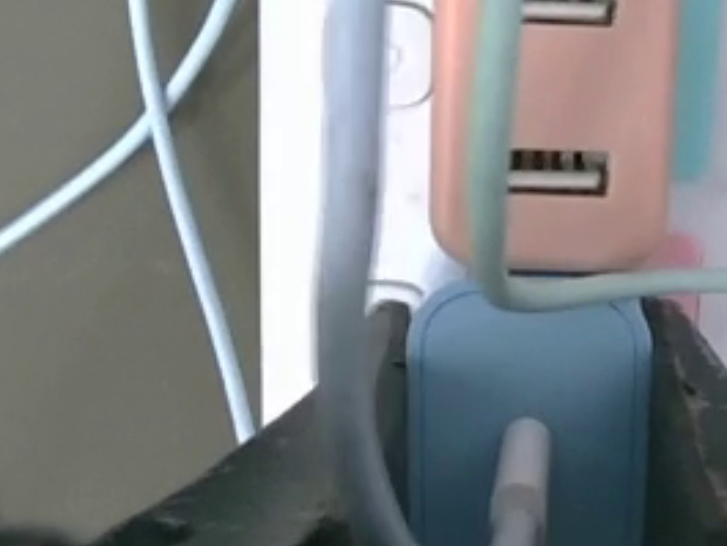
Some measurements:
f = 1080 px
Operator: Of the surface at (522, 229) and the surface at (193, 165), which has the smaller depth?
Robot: surface at (522, 229)
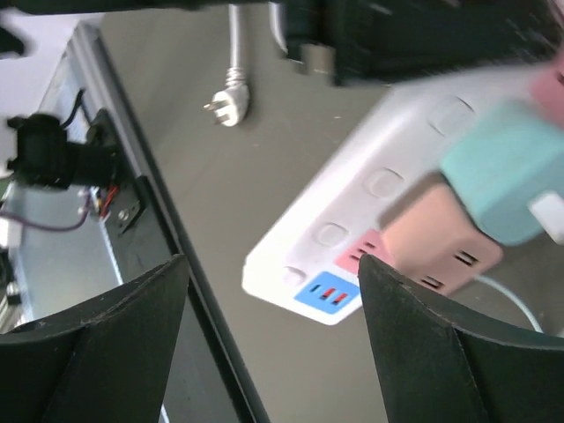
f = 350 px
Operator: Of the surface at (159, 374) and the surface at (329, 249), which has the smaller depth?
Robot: surface at (159, 374)
